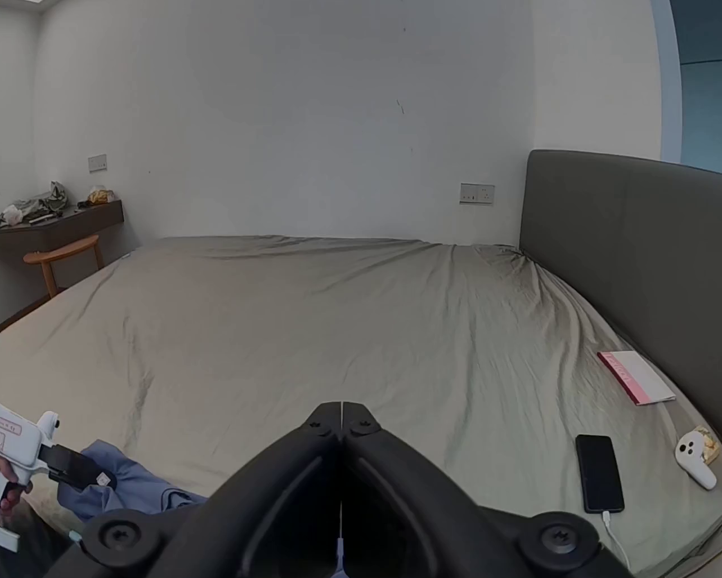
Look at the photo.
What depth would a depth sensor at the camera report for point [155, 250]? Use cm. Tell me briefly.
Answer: Depth: 137.2 centimeters.
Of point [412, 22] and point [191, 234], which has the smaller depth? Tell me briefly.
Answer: Point [412, 22].
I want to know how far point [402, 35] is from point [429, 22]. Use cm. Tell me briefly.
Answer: The distance is about 15.3 centimeters.
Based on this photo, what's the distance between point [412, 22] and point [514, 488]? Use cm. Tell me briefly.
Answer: I'd say 170.5 centimeters.
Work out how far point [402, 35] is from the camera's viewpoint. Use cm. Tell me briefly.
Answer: Around 116.6 centimeters.
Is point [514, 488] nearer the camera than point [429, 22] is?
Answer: yes
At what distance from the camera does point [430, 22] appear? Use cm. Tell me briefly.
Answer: It's roughly 112.8 centimeters from the lens.
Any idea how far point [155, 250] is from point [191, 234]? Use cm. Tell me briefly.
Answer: roughly 26.9 centimeters
